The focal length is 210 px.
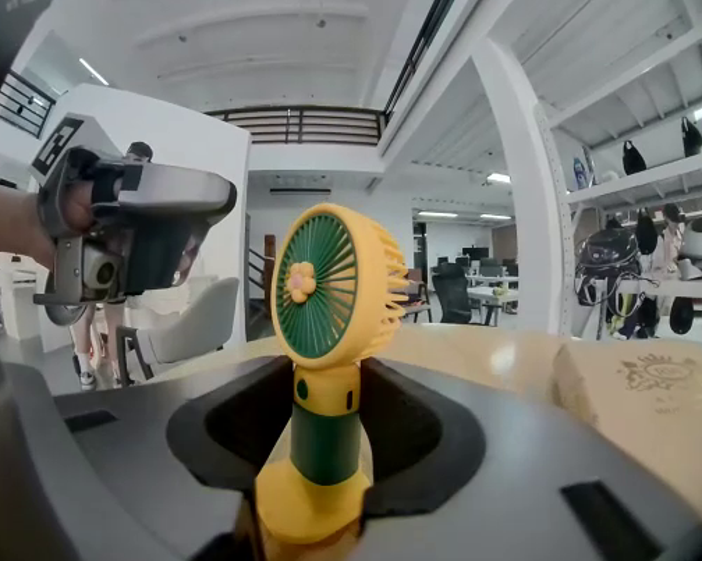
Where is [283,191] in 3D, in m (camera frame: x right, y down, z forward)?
(-1.257, -1.677, 3.620)

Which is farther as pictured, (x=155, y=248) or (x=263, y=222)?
(x=263, y=222)

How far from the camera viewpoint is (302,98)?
4790mm

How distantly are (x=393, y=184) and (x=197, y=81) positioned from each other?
240.51 inches

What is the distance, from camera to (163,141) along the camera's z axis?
4.271 feet

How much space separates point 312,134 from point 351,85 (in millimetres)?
3220

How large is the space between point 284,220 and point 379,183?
1.991 metres

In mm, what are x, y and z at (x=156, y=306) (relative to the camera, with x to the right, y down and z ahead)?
(-1245, 205, 1046)

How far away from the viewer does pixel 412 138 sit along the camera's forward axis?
2.203m

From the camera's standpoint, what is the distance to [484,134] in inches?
88.93

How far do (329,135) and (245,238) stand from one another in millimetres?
2581

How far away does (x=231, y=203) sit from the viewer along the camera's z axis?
0.441 feet

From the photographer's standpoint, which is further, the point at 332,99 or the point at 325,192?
the point at 332,99

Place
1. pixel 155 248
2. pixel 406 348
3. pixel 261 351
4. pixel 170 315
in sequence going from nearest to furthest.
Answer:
pixel 155 248 < pixel 261 351 < pixel 406 348 < pixel 170 315

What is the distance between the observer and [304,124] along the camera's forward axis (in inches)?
116.33

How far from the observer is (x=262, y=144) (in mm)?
2840

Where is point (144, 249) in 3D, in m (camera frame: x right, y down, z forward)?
(-0.154, -0.019, 0.114)

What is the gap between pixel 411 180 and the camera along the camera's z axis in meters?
3.963

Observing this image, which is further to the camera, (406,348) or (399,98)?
(399,98)

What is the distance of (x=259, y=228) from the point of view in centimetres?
389.5

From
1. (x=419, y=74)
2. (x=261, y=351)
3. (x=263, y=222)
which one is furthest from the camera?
(x=263, y=222)

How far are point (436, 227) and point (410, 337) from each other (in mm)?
6056

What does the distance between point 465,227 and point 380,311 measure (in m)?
6.946
